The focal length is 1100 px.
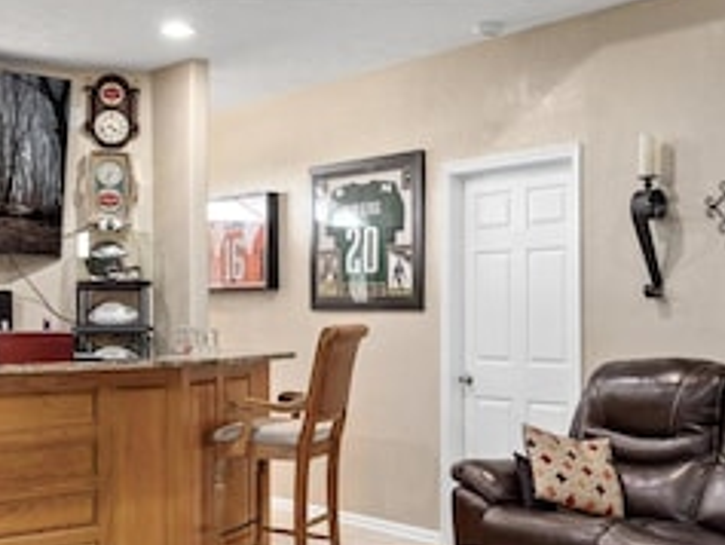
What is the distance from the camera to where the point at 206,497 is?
5202mm

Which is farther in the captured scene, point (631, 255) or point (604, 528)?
point (631, 255)

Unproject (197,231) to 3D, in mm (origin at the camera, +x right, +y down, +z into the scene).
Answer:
(-892, -217, 6228)

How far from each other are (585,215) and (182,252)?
232 centimetres

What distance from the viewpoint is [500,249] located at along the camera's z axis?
5795 mm

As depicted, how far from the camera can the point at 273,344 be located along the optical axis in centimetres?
734

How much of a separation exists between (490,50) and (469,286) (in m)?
1.25

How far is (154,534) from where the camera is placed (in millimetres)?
5028

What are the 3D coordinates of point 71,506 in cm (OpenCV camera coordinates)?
(-123, 101, 482)

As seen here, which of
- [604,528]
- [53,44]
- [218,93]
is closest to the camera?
[604,528]

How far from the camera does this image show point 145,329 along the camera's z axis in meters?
6.43

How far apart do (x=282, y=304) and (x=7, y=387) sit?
8.94ft

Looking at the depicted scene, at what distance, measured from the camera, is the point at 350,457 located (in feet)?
21.8

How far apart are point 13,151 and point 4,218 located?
359 mm

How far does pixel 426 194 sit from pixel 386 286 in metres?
0.61

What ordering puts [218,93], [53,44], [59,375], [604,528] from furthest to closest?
[218,93]
[53,44]
[59,375]
[604,528]

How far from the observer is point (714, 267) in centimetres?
470

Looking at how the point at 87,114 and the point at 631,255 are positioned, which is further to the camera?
the point at 87,114

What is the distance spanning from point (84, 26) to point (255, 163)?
214cm

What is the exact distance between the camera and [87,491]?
4.86 metres

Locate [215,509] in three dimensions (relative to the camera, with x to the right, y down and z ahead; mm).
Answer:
(-681, 1125, 5229)

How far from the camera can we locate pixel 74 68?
6424mm
